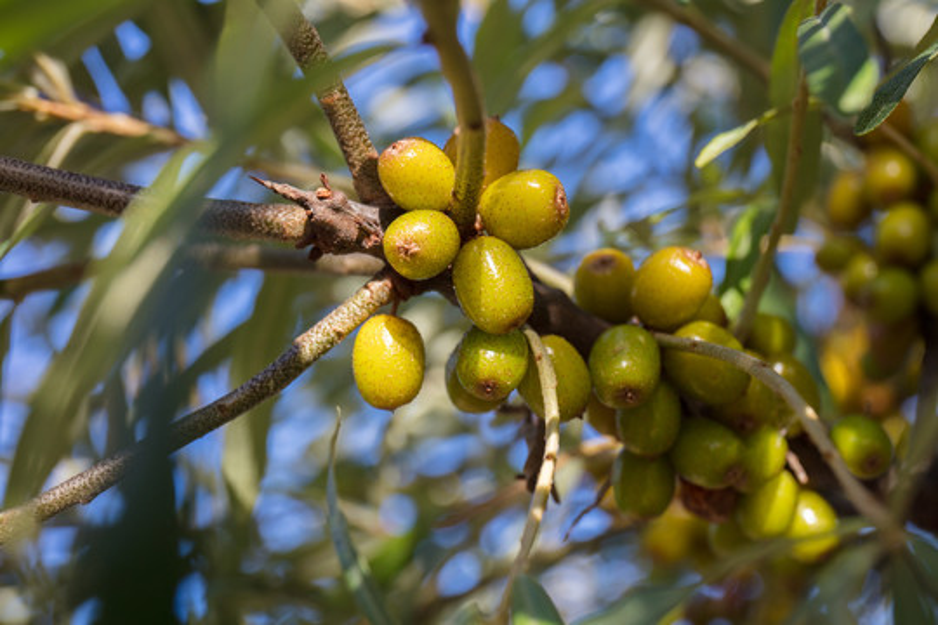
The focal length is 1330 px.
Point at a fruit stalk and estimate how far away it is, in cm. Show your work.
Pixel: (805, 419)
Edges: (653, 332), (900, 528)
Apparent size = sqrt((900 - 653)**2 + (528 - 332)**2) = 315 px
True size ~ 2.7 cm
Depth = focal length * true size / apparent size = 1330 * 2.7 / 315 = 11.4 cm
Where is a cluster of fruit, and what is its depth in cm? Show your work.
Pixel: (695, 403)
Edges: (601, 250), (803, 559)
Apparent size = sqrt((803 - 601)**2 + (559 - 250)**2) = 369 px
True size ~ 3.7 cm
Depth = focal length * true size / apparent size = 1330 * 3.7 / 369 = 13.3 cm
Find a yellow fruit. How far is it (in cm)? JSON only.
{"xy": [388, 361], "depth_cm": 11.5}
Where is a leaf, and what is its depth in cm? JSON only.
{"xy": [730, 139], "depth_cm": 12.6}
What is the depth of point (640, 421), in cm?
12.9
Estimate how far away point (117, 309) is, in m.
0.09
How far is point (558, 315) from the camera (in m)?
0.13
